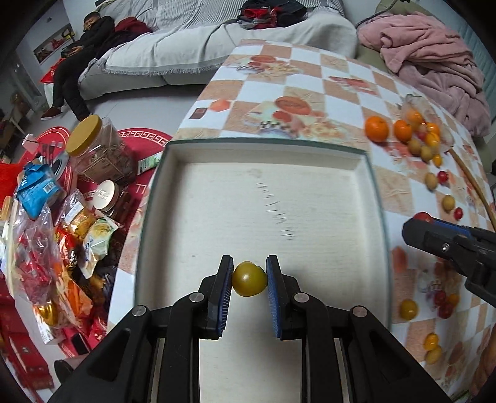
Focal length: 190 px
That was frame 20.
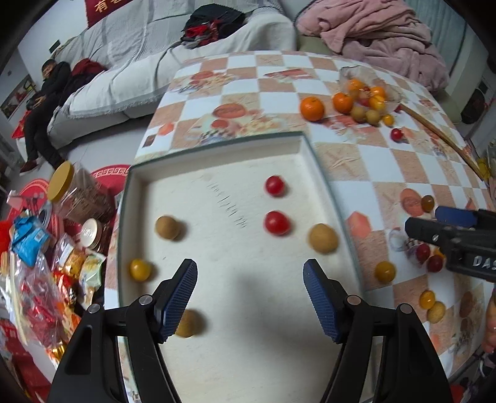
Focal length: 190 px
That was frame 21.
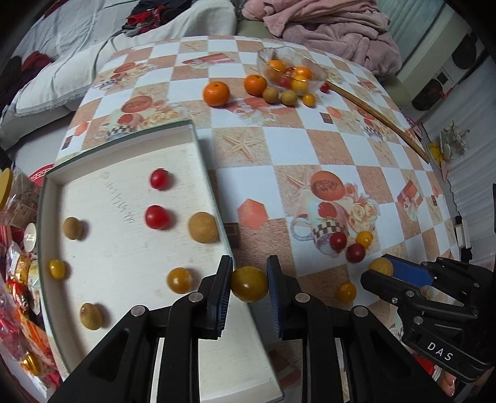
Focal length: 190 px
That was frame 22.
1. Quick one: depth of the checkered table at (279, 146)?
232 mm
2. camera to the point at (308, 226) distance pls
201 mm
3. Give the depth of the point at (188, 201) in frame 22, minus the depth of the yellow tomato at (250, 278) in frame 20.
76 mm
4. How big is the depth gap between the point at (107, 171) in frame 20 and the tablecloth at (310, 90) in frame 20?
86 mm
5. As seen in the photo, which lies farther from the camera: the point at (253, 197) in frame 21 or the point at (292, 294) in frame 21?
the point at (253, 197) in frame 21
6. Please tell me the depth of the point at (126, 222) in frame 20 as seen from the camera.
375 mm
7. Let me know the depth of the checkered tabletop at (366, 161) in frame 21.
218 mm
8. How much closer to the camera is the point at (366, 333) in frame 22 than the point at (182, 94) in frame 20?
1014 mm
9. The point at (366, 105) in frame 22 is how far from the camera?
313 mm
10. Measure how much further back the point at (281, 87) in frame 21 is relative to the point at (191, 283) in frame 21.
192 mm
